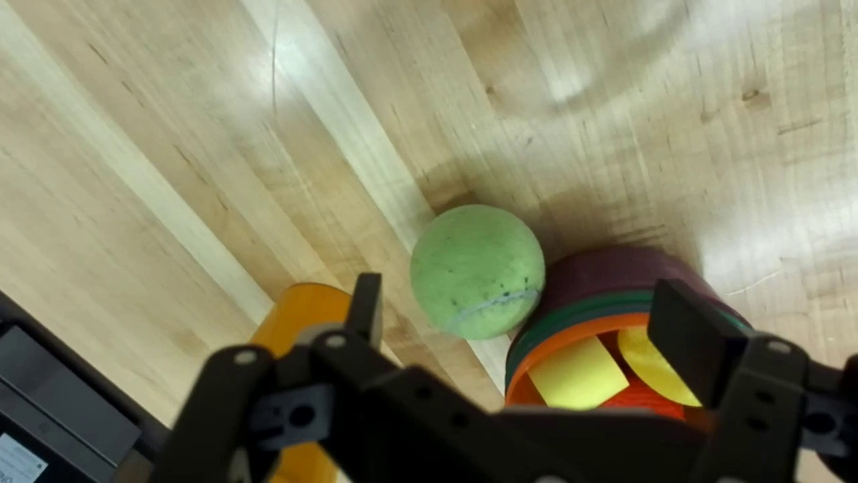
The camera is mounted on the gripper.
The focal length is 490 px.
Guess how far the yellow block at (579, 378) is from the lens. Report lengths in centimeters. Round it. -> Close to 23 centimeters.
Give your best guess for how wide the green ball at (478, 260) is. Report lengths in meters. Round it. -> Roughly 0.06 meters.
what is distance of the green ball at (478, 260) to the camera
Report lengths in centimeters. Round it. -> About 22 centimeters.
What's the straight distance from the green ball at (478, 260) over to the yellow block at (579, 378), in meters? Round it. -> About 0.07 meters.
